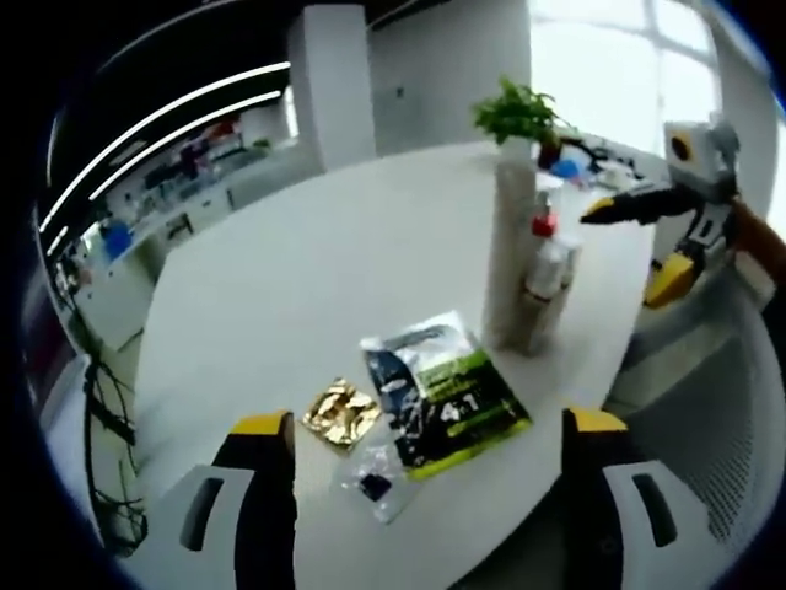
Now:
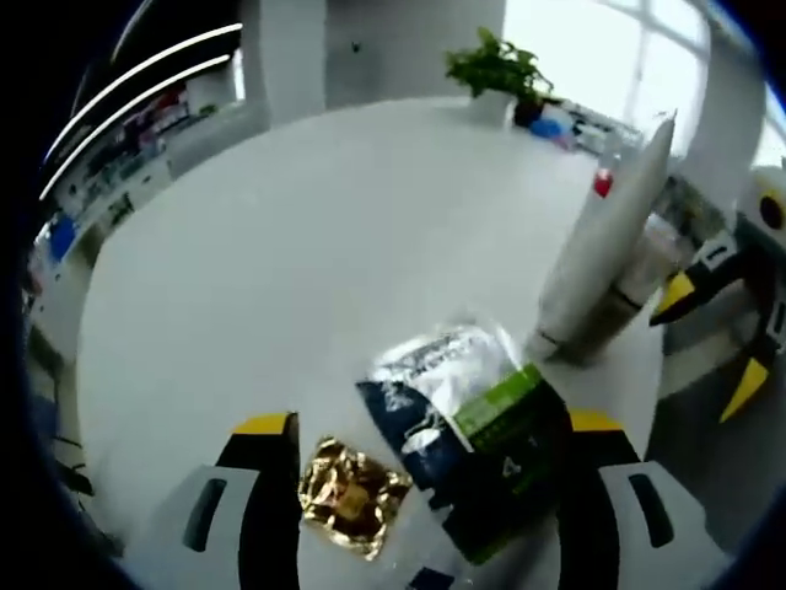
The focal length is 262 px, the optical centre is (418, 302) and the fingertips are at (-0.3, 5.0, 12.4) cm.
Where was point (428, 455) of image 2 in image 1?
[396, 395]
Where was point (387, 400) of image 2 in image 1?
[379, 361]
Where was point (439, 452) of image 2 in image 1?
[403, 394]
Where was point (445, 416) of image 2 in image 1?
[412, 373]
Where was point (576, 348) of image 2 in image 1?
[518, 339]
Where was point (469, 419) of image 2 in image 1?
[428, 378]
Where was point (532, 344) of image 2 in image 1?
[484, 336]
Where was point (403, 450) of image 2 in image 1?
[381, 389]
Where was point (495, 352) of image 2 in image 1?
[457, 339]
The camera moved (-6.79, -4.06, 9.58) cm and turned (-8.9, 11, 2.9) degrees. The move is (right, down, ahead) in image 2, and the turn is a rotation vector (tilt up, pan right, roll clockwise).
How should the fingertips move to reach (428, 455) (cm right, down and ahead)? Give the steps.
Same point in image 1: (396, 395)
Lens distortion: too large to triangulate
Depth ≈ 13.7 cm
Right of the camera ≈ 0.6 cm
Down from the camera ≈ 9.1 cm
From the fingertips = (right, down, depth) - fingertips = (0.6, 9.1, 13.7) - (-0.3, 5.0, 12.4) = (0.9, 4.1, 1.3) cm
Is that point where the fingertips would close? no
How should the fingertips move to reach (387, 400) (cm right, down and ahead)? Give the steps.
Same point in image 1: (379, 361)
Lens distortion: small
With the camera's turn undone = (379, 361) rotated by (8.9, -11, -2.9) degrees = (329, 324)
Parallax in y = 324 - 400 = -76 px
Pixels from centre = 324 - 302 = 22 px
Depth = (focal length * move down - pixels from centre * move ahead) / parallax = (262 * (-4.06) - 22 * 9.58) / (-76) = (-1063.72 - 210.76) / (-76) = -1274.48 / (-76) = 16.8 cm
Right of the camera ≈ -2.1 cm
Down from the camera ≈ 6.6 cm
From the fingertips = (right, down, depth) - fingertips = (-2.1, 6.6, 16.8) - (-0.3, 5.0, 12.4) = (-1.8, 1.6, 4.4) cm
Is that point where the fingertips would close? no
